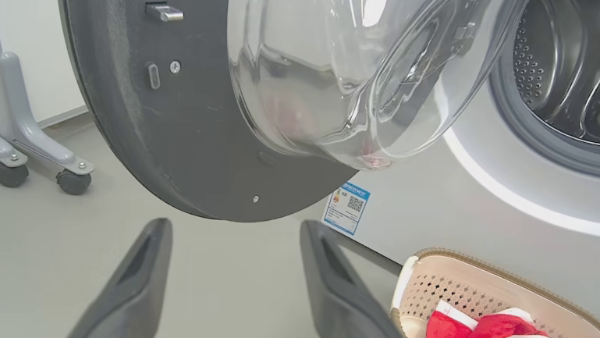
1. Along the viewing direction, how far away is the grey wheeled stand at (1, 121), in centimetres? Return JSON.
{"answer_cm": 68.7}
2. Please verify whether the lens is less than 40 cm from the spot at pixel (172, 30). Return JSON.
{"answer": true}
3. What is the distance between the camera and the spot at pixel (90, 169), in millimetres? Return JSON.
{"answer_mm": 699}
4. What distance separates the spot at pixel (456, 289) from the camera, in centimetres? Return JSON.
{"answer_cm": 59.3}
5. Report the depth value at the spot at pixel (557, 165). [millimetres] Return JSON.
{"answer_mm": 540}
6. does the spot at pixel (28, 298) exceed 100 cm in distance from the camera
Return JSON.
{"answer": false}
